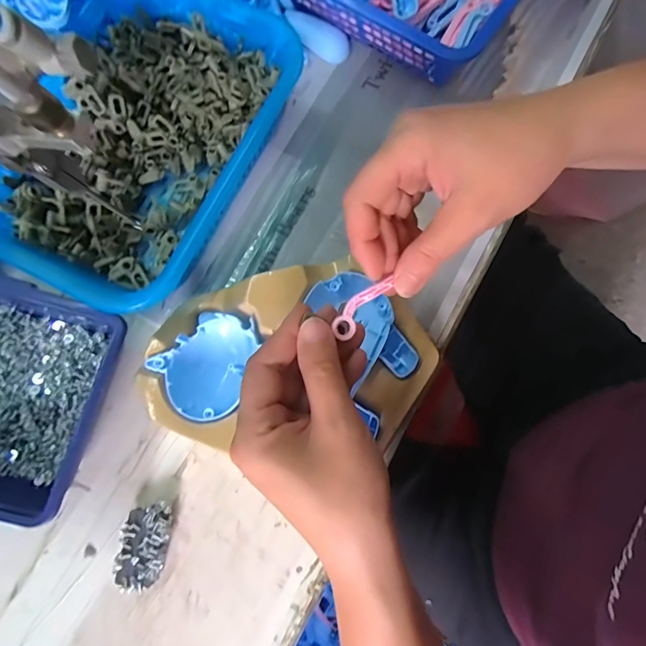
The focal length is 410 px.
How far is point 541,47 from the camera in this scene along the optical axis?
1.214 ft

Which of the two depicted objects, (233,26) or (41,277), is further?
(233,26)

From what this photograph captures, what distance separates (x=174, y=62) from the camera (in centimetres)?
34.6

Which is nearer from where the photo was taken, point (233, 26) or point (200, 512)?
point (200, 512)

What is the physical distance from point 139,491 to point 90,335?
124mm

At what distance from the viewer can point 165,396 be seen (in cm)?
28.0

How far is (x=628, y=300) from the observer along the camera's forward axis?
0.98 meters

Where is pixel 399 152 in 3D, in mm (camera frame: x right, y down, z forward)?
(37, -79, 194)

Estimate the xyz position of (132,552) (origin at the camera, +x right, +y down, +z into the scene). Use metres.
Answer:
(-0.132, 0.162, 0.292)

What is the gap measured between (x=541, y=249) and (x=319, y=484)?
17.12 inches

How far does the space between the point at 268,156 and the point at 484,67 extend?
211mm

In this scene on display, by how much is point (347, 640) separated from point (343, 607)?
1.6 cm

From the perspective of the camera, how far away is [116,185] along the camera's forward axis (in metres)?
0.35

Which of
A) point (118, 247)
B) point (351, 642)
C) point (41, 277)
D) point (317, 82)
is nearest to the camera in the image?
point (351, 642)

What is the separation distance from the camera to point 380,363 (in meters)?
0.29

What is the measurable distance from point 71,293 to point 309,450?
20.8cm

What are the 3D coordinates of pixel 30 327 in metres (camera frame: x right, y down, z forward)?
(-0.219, 0.004, 0.329)

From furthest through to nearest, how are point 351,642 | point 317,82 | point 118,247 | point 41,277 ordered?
1. point 317,82
2. point 118,247
3. point 41,277
4. point 351,642

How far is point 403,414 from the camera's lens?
0.28m

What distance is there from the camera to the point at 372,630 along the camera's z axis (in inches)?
7.13

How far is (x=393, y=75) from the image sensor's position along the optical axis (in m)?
0.38

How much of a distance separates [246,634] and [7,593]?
180 millimetres

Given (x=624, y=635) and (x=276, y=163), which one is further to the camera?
(x=276, y=163)
